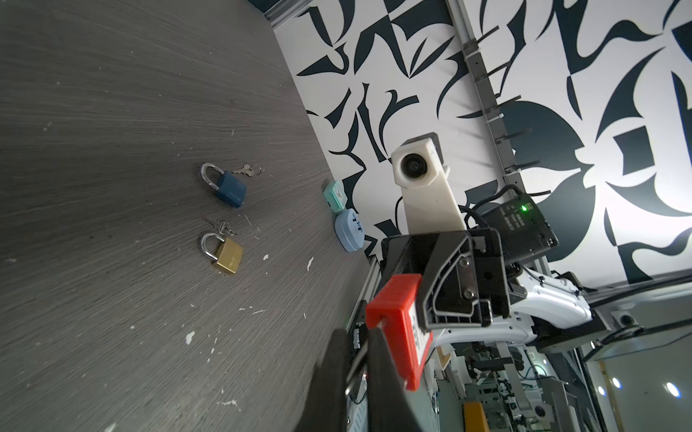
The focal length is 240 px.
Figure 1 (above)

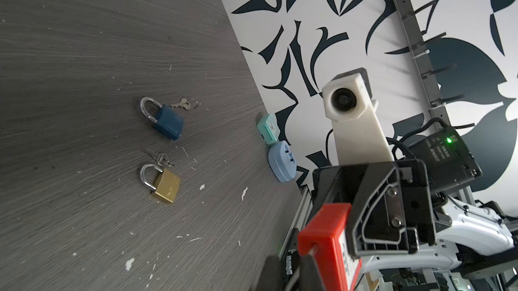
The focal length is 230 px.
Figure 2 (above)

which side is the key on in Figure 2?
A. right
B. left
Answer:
B
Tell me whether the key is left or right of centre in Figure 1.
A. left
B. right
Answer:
A
